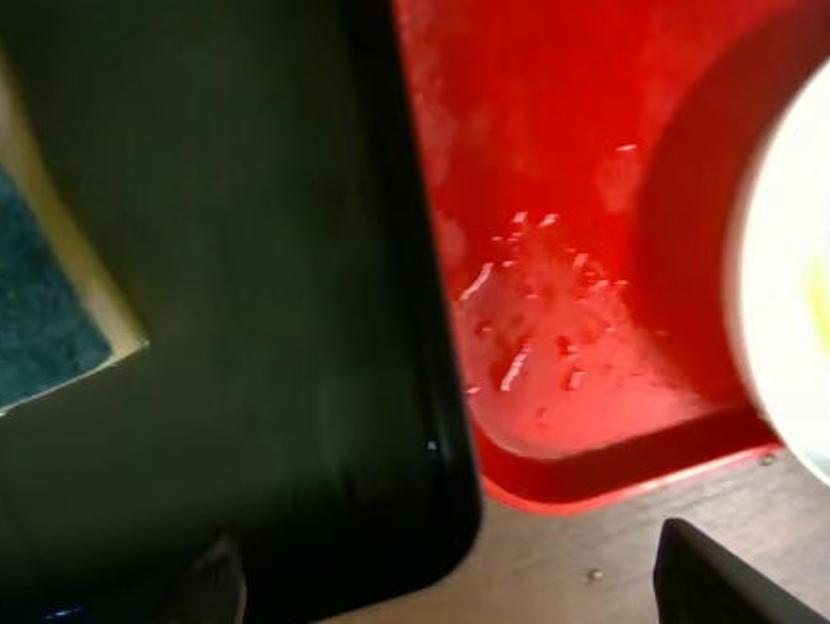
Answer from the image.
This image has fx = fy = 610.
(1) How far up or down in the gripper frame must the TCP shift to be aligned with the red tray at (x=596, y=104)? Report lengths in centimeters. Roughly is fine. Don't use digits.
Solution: five centimetres up
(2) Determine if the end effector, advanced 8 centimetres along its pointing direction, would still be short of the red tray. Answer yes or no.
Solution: yes
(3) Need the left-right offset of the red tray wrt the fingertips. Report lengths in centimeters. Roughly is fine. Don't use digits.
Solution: five centimetres right
